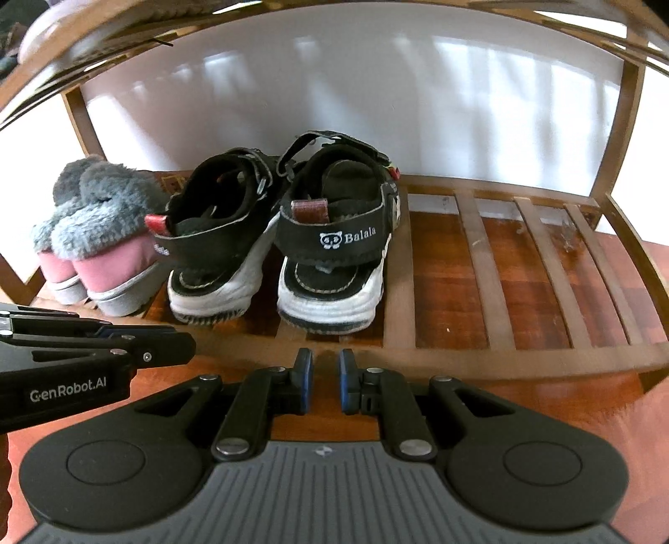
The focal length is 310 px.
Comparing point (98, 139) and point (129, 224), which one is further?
point (98, 139)

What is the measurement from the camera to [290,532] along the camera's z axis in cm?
3.5

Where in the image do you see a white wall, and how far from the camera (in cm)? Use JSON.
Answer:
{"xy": [376, 104], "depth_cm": 26.9}

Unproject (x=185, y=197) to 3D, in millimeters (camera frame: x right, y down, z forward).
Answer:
(-101, -59, 203)

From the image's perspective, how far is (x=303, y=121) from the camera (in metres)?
0.294

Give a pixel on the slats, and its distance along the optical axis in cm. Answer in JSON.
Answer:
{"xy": [543, 260], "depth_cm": 22.2}

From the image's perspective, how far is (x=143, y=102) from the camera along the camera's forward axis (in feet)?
0.933

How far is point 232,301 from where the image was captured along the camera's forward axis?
0.204m

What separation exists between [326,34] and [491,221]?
27.8 centimetres

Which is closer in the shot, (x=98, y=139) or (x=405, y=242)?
(x=405, y=242)

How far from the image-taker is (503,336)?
0.181m

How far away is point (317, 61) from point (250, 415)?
0.297m

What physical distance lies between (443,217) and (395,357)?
0.228 meters

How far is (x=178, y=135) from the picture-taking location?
12.55 inches

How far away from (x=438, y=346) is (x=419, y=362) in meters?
0.071

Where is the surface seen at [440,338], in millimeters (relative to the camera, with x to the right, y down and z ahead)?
(95, 49, 242)

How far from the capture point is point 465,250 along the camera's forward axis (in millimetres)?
308

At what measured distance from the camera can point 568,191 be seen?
283mm

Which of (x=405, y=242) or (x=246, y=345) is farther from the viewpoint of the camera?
(x=405, y=242)
